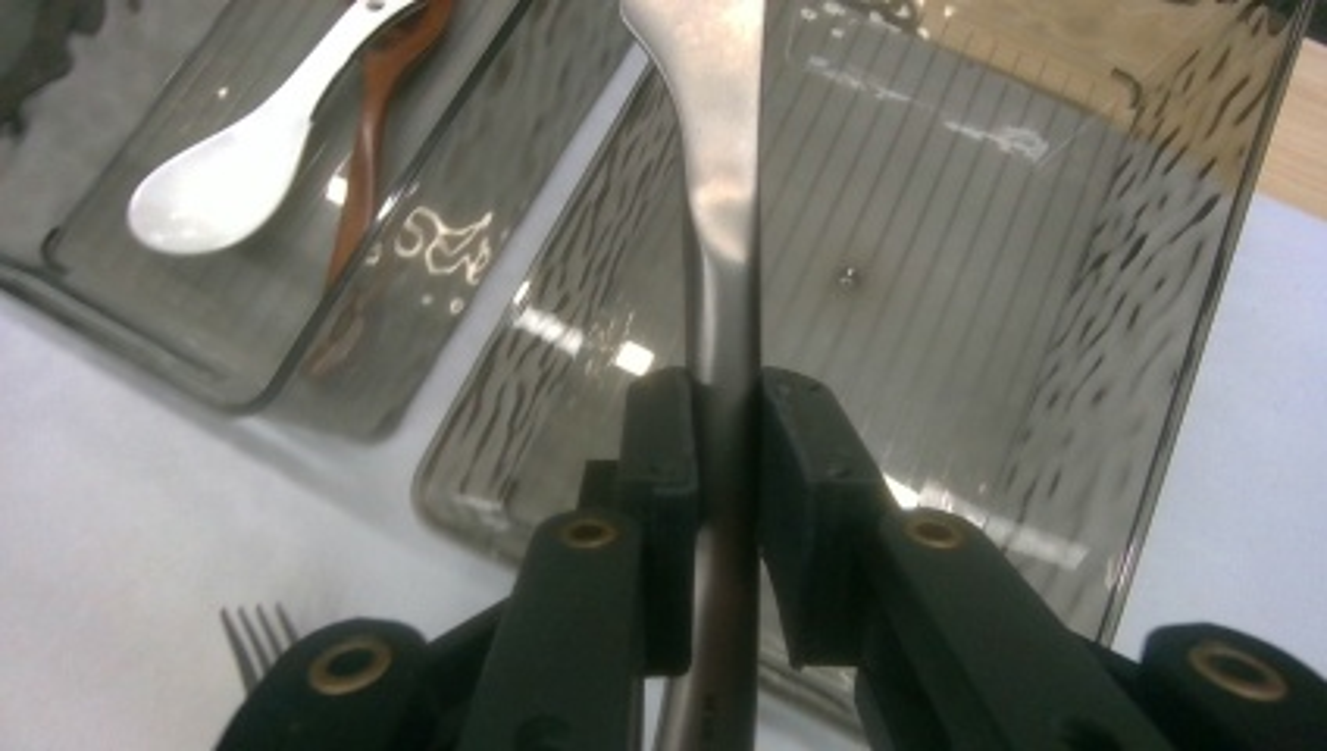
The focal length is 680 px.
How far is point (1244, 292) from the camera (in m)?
0.24
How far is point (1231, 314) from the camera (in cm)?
24.0
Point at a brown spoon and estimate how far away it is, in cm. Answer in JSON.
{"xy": [411, 39], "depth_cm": 24.7}
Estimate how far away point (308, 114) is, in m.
0.24
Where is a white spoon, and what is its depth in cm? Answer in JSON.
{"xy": [208, 195], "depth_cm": 22.9}
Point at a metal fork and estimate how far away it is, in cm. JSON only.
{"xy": [261, 633], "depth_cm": 22.0}
